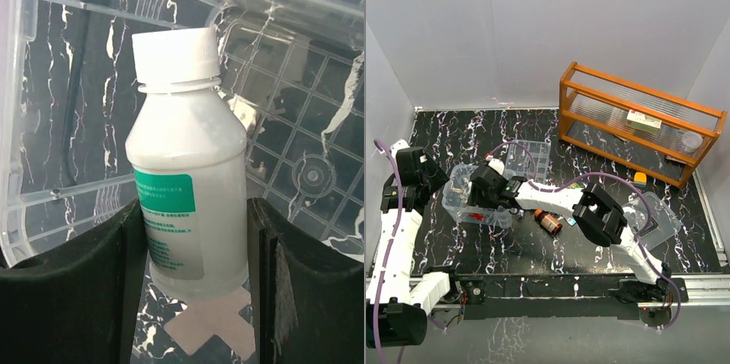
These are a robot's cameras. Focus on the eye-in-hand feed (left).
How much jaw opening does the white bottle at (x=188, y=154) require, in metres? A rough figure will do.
Roughly 0.04 m.

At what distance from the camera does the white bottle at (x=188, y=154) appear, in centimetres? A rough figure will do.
Roughly 11 cm.

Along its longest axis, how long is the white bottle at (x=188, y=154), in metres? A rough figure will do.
Roughly 0.10 m.

